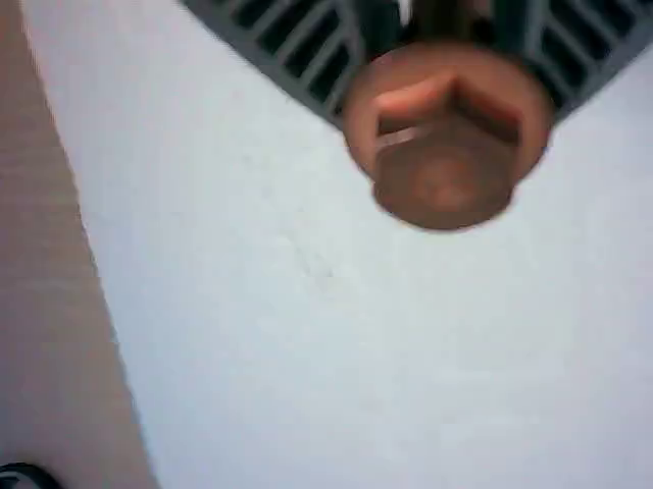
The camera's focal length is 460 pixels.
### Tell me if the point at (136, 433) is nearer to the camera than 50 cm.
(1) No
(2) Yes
2

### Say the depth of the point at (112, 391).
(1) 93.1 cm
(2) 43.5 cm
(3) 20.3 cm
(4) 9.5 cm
3

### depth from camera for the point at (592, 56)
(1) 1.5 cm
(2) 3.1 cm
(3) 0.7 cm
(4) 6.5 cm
4

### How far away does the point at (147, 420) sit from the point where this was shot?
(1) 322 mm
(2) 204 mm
2

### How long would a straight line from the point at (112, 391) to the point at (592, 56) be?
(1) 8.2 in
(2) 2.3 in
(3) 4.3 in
1

